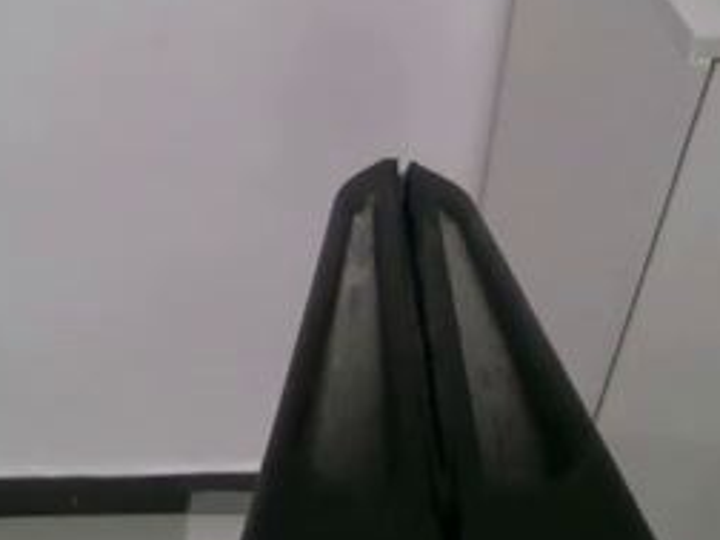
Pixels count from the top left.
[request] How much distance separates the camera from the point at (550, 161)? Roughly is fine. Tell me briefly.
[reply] 617 mm from the camera.
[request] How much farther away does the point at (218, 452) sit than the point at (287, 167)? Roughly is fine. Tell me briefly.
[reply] The point at (218, 452) is farther by 265 mm.
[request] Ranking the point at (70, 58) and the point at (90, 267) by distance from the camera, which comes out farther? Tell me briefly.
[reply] Probably the point at (90, 267).
